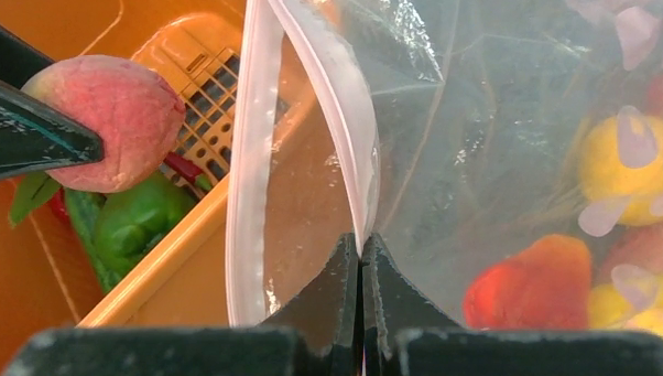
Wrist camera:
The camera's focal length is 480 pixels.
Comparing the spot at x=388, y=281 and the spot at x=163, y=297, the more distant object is the spot at x=163, y=297.
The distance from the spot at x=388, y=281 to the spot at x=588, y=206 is 19 centimetres.
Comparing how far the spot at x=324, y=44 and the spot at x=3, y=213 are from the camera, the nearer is the spot at x=324, y=44.
